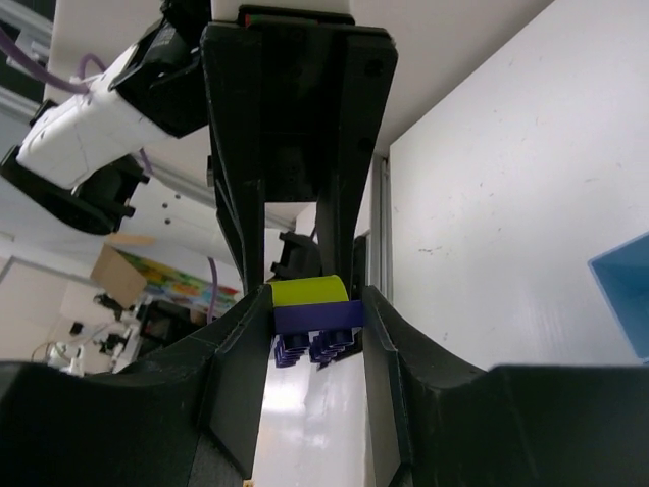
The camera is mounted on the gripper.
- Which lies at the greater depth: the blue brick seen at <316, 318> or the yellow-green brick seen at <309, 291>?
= yellow-green brick
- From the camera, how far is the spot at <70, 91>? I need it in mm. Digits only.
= 317
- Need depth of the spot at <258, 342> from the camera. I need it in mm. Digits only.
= 115
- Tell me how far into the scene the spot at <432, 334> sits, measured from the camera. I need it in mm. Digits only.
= 459
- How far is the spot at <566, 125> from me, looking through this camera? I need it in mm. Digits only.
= 413
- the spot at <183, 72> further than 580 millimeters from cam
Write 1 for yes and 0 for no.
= 0
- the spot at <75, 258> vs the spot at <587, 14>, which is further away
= spot at <75, 258>
